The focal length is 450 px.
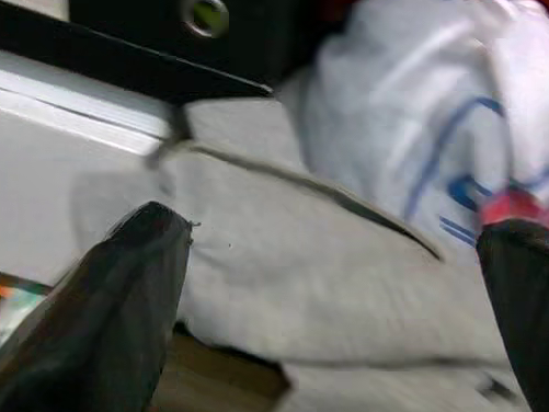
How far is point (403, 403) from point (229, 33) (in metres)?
0.209

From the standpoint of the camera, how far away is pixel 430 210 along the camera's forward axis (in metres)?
0.251

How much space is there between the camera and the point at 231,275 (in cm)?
19.6

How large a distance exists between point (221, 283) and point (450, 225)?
0.453 feet

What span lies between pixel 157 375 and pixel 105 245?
0.027 metres

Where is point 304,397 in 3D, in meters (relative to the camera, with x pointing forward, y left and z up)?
(0.189, -0.013, -0.081)

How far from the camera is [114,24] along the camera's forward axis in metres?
0.263

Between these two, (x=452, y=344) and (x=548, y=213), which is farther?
(x=548, y=213)

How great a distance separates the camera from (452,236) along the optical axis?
25.2 centimetres

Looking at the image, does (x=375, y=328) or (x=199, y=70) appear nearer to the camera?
(x=375, y=328)

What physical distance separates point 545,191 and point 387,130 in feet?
0.300

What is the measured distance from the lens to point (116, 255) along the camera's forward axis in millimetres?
74

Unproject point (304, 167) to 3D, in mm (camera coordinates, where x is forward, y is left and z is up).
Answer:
(247, -16, 21)

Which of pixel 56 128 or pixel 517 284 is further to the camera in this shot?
pixel 56 128

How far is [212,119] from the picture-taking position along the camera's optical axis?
24.5 cm

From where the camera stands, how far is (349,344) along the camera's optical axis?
193 millimetres

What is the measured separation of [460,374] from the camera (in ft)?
0.619

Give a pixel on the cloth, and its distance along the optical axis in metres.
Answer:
(322, 292), 0.200 metres
